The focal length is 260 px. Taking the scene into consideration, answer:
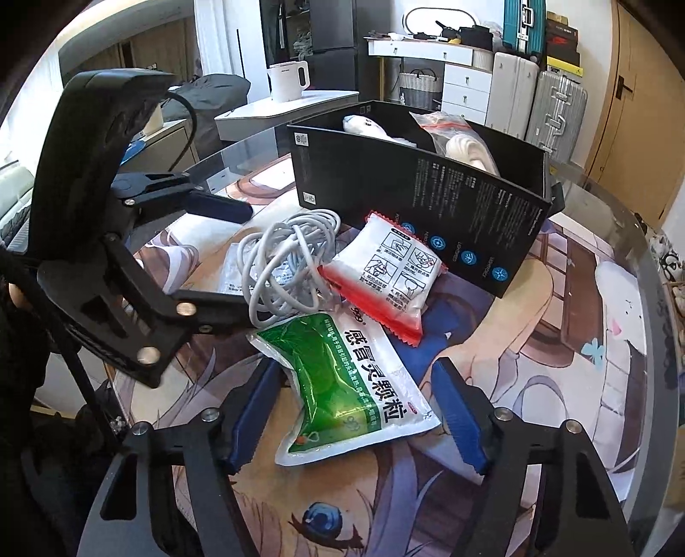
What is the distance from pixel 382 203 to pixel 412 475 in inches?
6.07

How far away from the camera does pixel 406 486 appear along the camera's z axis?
0.091m

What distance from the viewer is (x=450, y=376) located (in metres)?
0.095

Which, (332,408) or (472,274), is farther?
(472,274)

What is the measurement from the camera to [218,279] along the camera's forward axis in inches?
6.50

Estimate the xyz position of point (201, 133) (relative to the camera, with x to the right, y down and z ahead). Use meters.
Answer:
(-0.976, -1.038, 1.209)

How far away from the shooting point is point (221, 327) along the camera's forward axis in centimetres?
10.9

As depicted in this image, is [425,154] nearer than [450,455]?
No

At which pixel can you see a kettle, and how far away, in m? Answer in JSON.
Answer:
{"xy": [290, 81], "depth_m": 0.935}

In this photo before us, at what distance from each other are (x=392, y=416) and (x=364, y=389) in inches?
0.66

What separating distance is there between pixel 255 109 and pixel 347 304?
1338mm

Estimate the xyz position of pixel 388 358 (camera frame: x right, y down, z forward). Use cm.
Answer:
(1.5, 2.9, 12.0)

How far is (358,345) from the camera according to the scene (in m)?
0.118

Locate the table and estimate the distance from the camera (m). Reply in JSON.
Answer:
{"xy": [578, 342], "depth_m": 0.127}

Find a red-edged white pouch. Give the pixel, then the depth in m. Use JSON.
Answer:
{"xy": [385, 274], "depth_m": 0.129}

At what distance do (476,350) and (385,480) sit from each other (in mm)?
82

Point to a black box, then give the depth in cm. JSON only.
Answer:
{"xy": [428, 202], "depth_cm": 13.9}

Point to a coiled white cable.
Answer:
[305,247]

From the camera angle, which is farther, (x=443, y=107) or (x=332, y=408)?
(x=443, y=107)

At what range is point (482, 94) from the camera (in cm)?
121.7

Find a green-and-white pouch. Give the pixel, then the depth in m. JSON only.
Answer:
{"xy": [347, 381], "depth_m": 0.105}

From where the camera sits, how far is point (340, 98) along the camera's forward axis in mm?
991

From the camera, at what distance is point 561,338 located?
13.1 cm
